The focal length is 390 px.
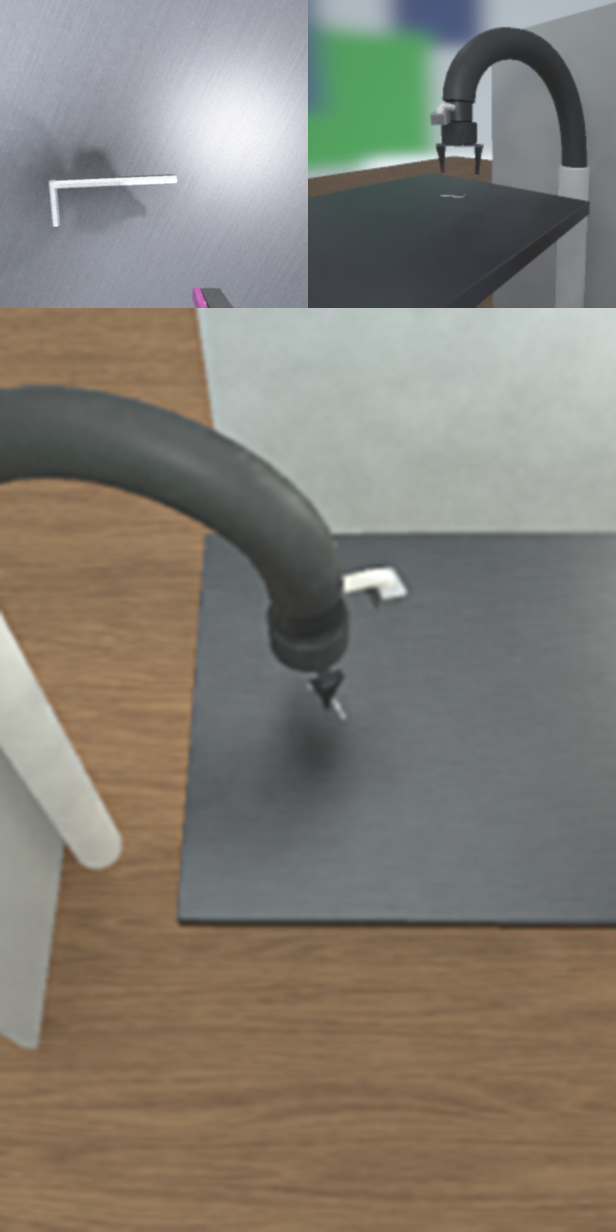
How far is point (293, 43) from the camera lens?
6.51 inches

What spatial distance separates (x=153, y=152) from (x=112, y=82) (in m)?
0.036

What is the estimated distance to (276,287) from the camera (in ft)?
0.632

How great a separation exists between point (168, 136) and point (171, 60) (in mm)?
32

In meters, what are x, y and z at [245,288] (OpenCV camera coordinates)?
(0.043, 0.064, 0.191)

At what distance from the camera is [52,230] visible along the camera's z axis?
173 millimetres

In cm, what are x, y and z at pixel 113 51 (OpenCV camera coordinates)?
(-1.7, -4.2, 15.7)

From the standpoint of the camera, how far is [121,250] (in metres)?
0.179

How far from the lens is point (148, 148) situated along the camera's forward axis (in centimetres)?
16.9

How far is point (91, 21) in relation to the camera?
0.153 m

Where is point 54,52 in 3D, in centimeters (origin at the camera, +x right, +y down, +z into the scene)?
(-4.1, -4.2, 15.4)

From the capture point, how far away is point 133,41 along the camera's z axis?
0.157m

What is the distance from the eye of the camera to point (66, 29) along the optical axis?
15.3 cm

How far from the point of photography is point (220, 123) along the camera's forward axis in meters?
0.170
